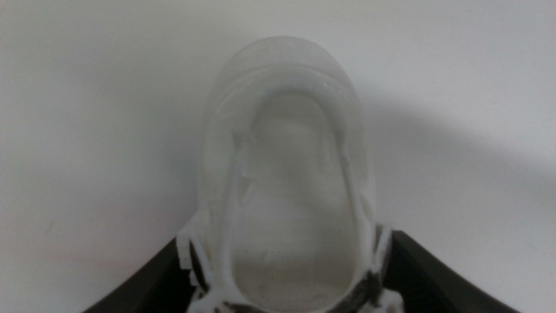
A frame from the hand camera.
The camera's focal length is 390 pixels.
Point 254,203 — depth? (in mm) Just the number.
112
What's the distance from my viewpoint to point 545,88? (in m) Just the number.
0.113
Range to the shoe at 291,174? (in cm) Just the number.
11.3
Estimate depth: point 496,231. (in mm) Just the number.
117
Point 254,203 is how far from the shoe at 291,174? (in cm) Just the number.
1.3
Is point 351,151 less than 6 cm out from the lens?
nope
